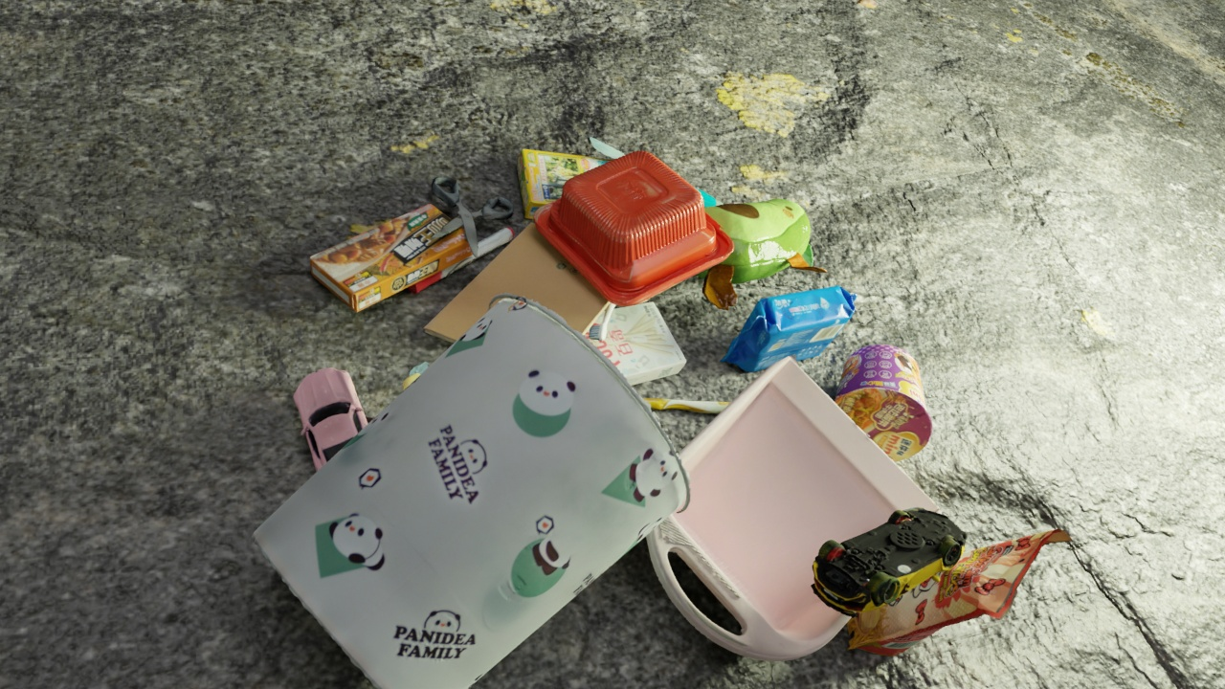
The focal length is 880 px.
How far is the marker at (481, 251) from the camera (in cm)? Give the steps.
Edge pixels: (409, 289), (515, 230)
Physical size parallel to the image plane ≈ 13.1 cm
Size in the image = √((515 − 409)² + (289 − 230)²) = 121 px
Depth = focal length × physical size ÷ size in the image = 880 × 13.1 ÷ 121 = 95.3 cm
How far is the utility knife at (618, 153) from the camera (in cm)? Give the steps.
Edge pixels: (589, 141), (718, 204)
Physical size parallel to the image plane ≈ 18.0 cm
Size in the image = √((718 − 589)² + (204 − 141)²) = 144 px
Depth = focal length × physical size ÷ size in the image = 880 × 18.0 ÷ 144 = 110.0 cm
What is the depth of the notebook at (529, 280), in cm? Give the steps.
Edge pixels: (426, 332), (535, 226)
Physical size parallel to the image plane ≈ 16.1 cm
Size in the image = √((535 − 426)² + (332 − 226)²) = 152 px
Depth = focal length × physical size ÷ size in the image = 880 × 16.1 ÷ 152 = 93.2 cm
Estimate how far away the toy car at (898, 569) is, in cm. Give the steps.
Edge pixels: (814, 593), (959, 527)
Physical size parallel to the image plane ≈ 13.9 cm
Size in the image = √((959 − 814)² + (593 − 527)²) = 159 px
Depth = focal length × physical size ÷ size in the image = 880 × 13.9 ÷ 159 = 76.9 cm
